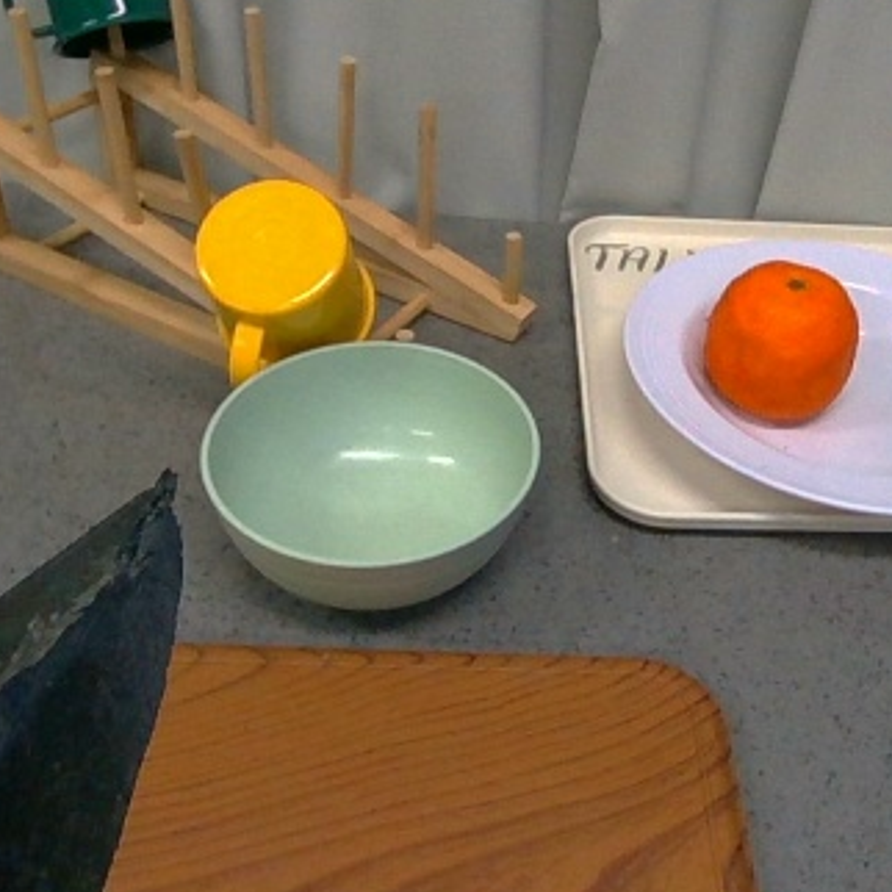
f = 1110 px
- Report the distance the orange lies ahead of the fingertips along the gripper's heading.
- Still 36.7 cm.
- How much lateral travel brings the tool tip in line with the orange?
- Estimate: 10.8 cm right.
